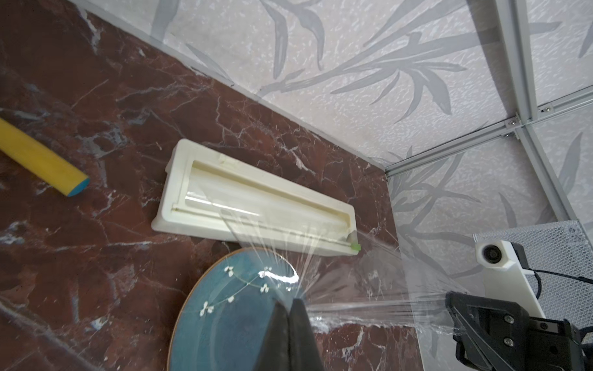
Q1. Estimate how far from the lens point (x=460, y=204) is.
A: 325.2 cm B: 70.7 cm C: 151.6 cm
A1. B

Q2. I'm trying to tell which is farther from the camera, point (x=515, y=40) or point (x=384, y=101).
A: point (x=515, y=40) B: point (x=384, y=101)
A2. B

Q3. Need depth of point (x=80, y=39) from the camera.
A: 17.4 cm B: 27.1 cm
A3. B

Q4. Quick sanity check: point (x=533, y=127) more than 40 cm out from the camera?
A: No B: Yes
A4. B

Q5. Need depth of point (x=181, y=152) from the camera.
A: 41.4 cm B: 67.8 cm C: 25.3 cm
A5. C

